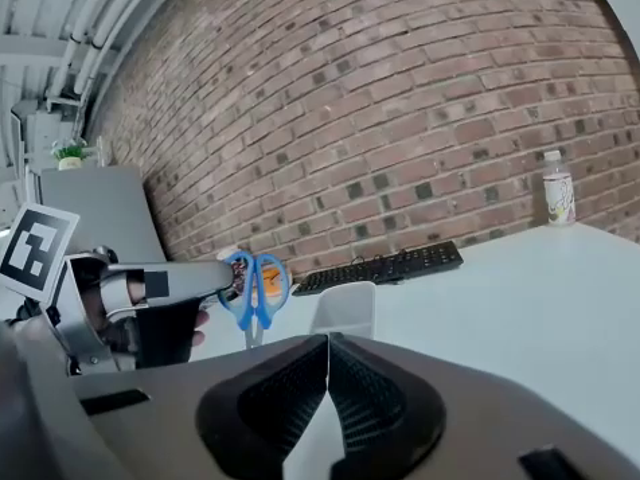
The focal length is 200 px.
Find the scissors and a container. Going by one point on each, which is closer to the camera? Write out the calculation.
Scissors: at (250, 285), depth ≈ 18.1 cm
Container: at (344, 309), depth ≈ 30.0 cm
Depths: 18.1 < 30.0
Closer: scissors
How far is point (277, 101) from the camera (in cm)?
55.7
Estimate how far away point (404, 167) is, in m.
0.50
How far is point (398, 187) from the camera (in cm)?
51.6
